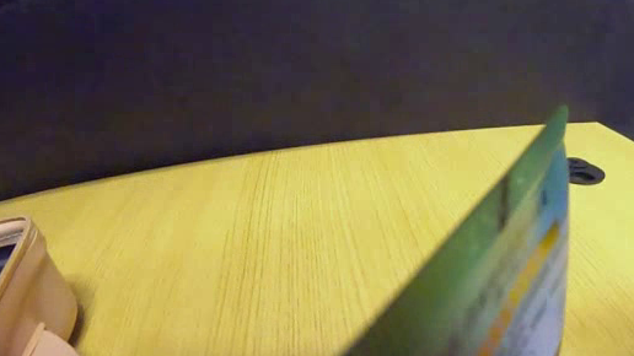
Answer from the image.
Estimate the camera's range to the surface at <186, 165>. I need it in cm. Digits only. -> 43.2
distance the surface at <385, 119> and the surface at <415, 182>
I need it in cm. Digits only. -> 10.3
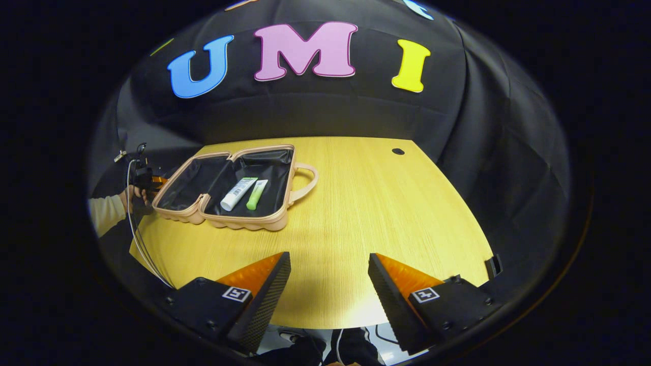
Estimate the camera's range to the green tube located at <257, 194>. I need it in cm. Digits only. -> 41.7
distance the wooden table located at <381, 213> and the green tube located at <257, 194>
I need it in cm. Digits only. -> 33.3
